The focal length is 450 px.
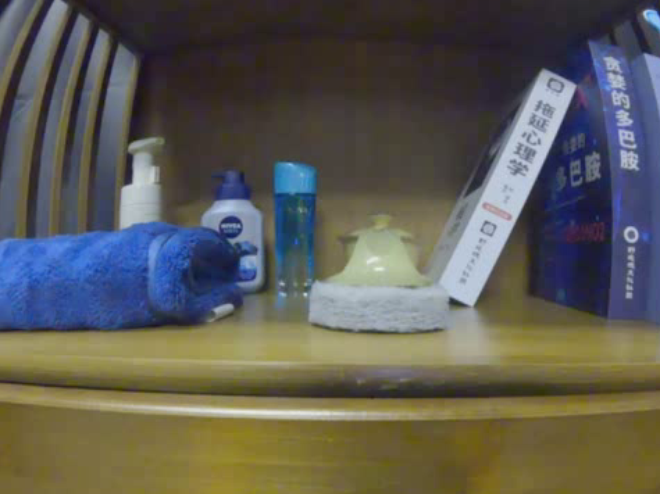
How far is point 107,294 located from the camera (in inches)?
8.39

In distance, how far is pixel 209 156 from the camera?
0.520m

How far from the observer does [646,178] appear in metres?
0.280

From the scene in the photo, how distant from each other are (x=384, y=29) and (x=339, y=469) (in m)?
0.547

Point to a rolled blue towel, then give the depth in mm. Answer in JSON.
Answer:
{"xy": [88, 278], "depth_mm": 210}

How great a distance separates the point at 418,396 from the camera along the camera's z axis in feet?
0.466

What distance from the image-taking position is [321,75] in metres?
0.523

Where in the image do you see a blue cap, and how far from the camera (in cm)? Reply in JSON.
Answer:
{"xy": [232, 188], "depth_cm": 44.6}

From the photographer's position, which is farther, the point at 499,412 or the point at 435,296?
the point at 435,296

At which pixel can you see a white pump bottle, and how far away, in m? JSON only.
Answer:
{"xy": [142, 185], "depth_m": 0.432}

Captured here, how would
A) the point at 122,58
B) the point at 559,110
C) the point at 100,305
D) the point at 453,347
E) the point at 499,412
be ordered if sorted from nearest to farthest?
the point at 499,412 < the point at 453,347 < the point at 100,305 < the point at 559,110 < the point at 122,58

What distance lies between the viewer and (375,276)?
0.219 metres

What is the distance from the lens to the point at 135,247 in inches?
8.78

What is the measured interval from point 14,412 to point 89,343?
5.8 cm

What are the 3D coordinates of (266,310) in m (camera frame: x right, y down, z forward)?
(-0.044, 0.048, 0.305)

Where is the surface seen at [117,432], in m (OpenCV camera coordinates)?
(-0.072, 0.065, 0.127)

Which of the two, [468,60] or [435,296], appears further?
[468,60]

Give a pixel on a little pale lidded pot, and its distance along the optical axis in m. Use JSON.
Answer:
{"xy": [380, 254], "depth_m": 0.230}

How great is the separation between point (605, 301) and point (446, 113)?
0.327 m

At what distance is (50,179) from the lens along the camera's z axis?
0.350 meters

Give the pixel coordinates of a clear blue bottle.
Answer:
(293, 226)

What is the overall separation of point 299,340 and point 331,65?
45.3 centimetres

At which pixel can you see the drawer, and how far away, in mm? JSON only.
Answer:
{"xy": [345, 469], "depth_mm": 123}
